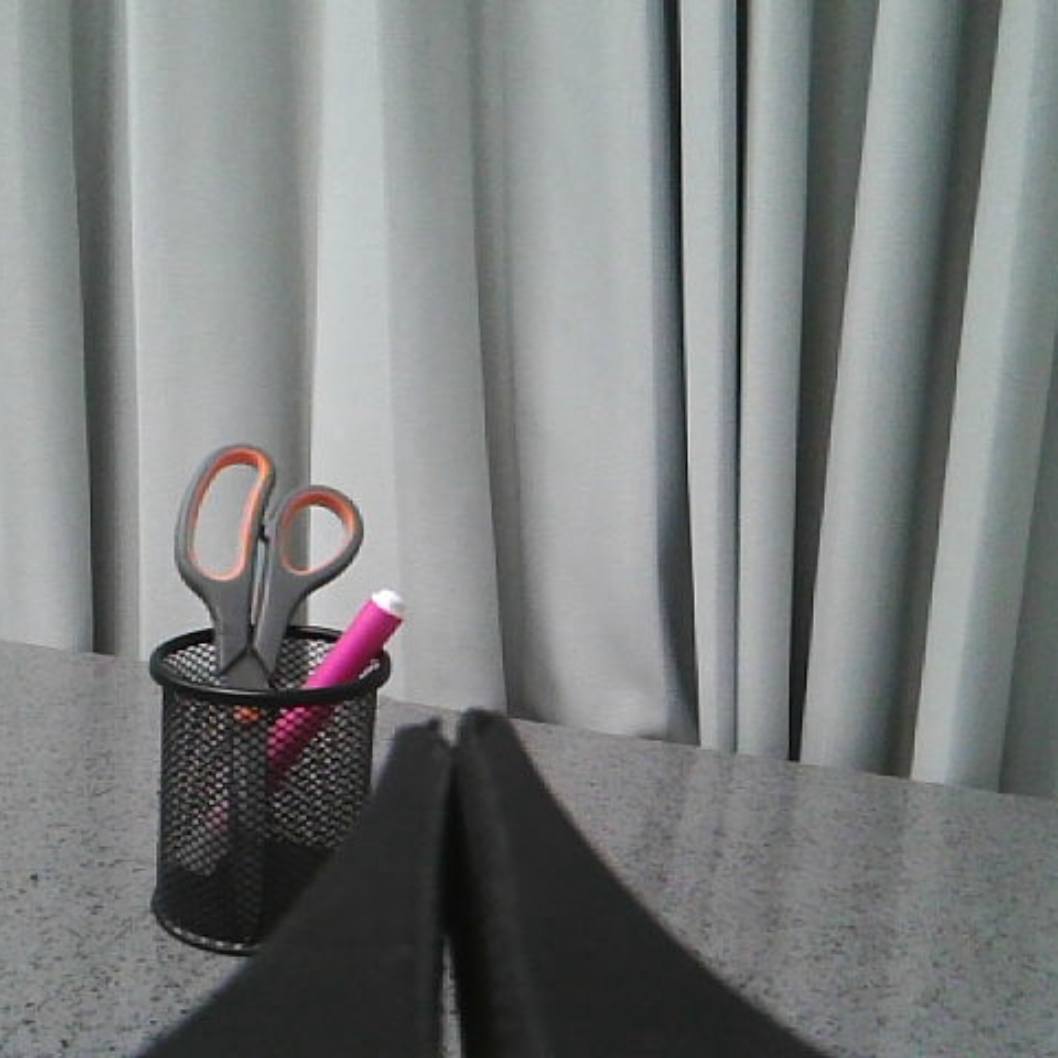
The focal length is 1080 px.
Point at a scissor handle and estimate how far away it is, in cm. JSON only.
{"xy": [225, 589], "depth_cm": 43.7}
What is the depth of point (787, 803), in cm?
54.0
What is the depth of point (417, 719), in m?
0.631
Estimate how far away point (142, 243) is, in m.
0.657
